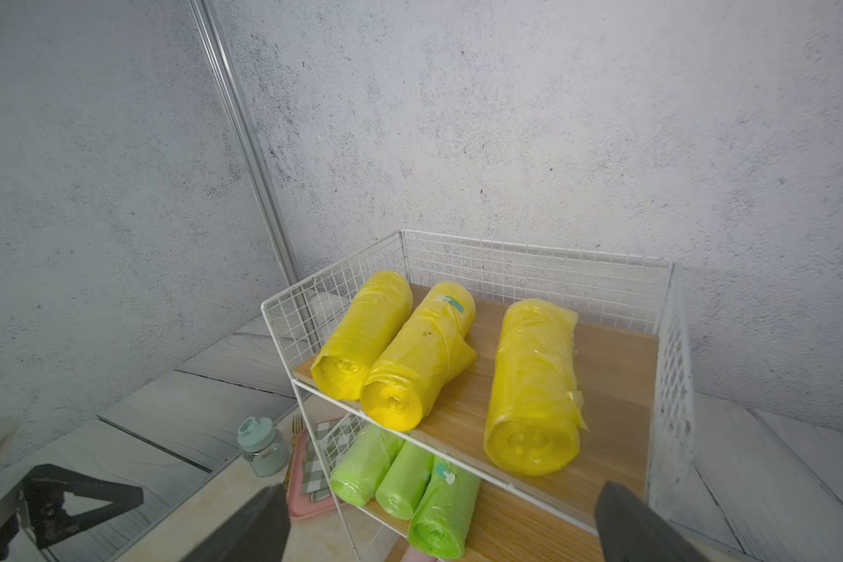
Across the image, toward the yellow roll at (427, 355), which way does the teal lid need to go? Left or right? right
Does the yellow roll have a width above 2.8 cm? Reply YES or NO. YES
In this wrist-camera image, is the yellow roll farther from the camera than the teal lid or closer to it? closer
Taking the pink tray at (304, 509) as the reference, is the yellow roll farther or closer from the camera's point of view? closer
